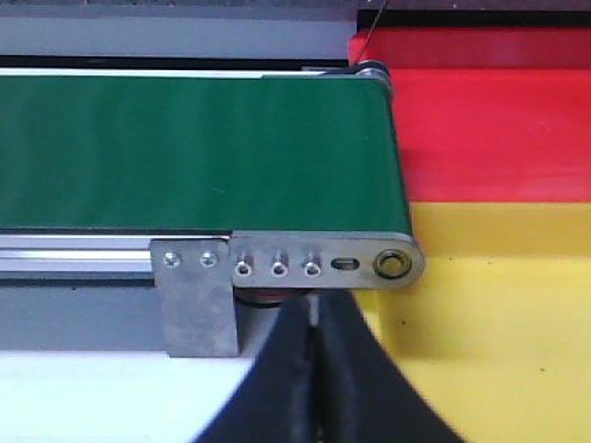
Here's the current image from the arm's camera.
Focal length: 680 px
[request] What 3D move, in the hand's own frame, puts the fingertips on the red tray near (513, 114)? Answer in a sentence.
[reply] The fingertips will meet the red tray near (513, 114) after a gripper-frame move of 14.6 cm to the right, 7.6 cm down and 39.6 cm forward.
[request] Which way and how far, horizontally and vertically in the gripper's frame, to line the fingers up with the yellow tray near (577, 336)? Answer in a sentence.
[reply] Shift 12.2 cm to the right and 12.1 cm down.
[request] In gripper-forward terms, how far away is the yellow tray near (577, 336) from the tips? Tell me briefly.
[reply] 17.7 cm in the pointing direction.
